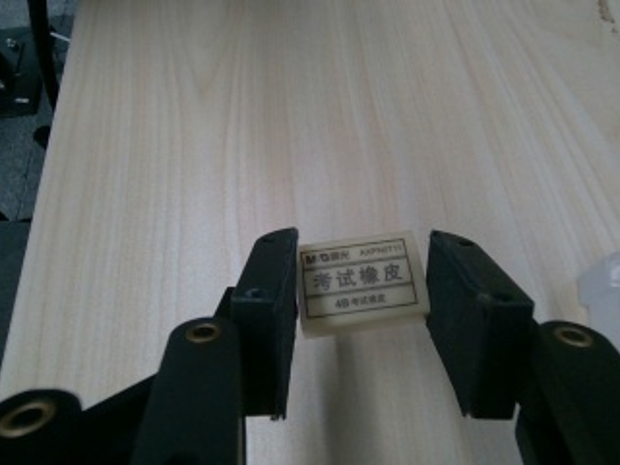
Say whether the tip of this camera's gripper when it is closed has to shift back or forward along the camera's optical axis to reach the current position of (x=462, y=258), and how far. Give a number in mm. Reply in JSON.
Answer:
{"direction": "back", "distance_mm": 33}

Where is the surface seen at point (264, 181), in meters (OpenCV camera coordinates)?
(-0.018, -0.021, 0.172)

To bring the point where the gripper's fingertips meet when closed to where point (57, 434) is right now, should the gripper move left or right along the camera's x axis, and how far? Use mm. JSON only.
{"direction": "left", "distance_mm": 42}

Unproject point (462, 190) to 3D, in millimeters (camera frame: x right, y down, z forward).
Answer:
(60, -16, 164)

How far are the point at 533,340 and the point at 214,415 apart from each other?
50 mm

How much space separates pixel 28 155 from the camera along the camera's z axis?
1.036 meters

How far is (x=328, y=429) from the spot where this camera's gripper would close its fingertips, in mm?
59

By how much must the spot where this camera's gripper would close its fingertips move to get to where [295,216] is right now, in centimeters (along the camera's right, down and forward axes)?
(-1.7, -1.3, 5.2)

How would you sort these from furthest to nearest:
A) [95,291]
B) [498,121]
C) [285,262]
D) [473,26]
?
1. [473,26]
2. [498,121]
3. [95,291]
4. [285,262]

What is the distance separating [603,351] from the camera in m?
0.060

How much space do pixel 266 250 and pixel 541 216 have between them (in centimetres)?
12.1

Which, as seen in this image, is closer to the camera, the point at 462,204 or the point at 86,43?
the point at 462,204

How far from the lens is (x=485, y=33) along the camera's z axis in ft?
0.654

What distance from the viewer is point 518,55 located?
0.630 ft

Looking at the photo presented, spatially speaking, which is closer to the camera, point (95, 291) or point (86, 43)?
point (95, 291)

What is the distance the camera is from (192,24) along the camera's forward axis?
0.213 meters

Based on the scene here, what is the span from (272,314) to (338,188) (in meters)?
0.106

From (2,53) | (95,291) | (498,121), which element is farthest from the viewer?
(2,53)

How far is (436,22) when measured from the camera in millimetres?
204

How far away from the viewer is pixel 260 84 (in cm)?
19.4

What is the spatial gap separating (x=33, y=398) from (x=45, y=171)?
0.153 m

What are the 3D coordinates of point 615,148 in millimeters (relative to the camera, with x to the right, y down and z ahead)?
(125, -35, 168)

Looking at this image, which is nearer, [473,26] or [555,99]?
[555,99]

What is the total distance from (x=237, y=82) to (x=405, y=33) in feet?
0.278

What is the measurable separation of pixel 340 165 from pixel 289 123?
0.102ft

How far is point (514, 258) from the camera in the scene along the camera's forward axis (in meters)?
0.151

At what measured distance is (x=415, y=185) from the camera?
16.6 cm
